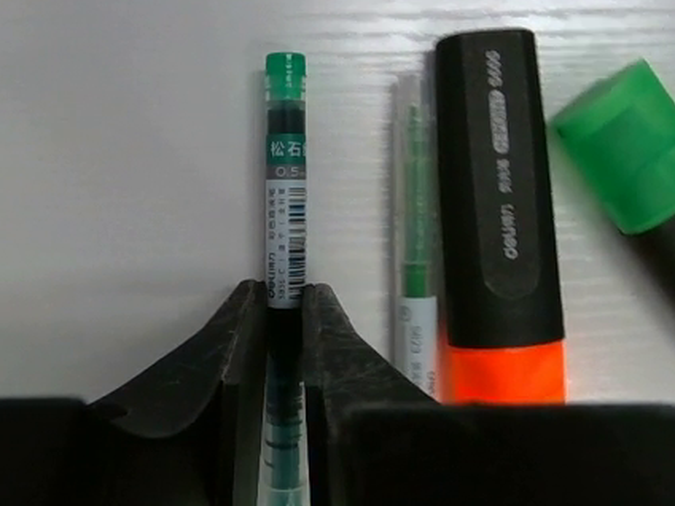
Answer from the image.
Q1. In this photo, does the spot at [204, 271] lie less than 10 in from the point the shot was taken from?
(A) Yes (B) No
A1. (A) Yes

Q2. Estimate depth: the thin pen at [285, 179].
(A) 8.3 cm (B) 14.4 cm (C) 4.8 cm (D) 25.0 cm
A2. (B) 14.4 cm

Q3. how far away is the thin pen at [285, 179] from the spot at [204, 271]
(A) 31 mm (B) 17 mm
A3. (A) 31 mm

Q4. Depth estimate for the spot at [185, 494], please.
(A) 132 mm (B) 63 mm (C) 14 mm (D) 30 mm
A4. (B) 63 mm

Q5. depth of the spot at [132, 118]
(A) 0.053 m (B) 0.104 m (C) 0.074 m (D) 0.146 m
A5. (D) 0.146 m

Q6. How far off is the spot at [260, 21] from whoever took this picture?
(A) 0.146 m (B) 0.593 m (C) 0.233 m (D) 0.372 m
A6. (A) 0.146 m

